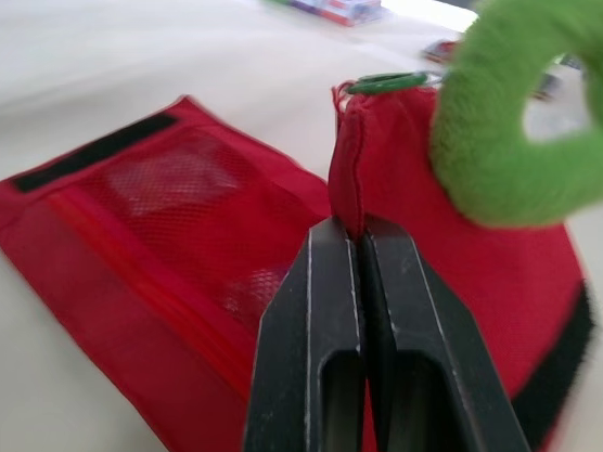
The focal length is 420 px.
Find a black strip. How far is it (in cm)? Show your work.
Pixel: (125, 138)
Edge pixels: (16, 187), (172, 117)
Apparent size = √((172 - 16)² + (187 - 117)²) = 171 px
Real size ≈ 12.3 cm
Distance from the camera = focal length × real size / apparent size = 420 × 12.3 / 171 = 30.2 cm
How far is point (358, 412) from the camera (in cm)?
6.3
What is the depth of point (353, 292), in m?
0.07
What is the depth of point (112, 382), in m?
0.19
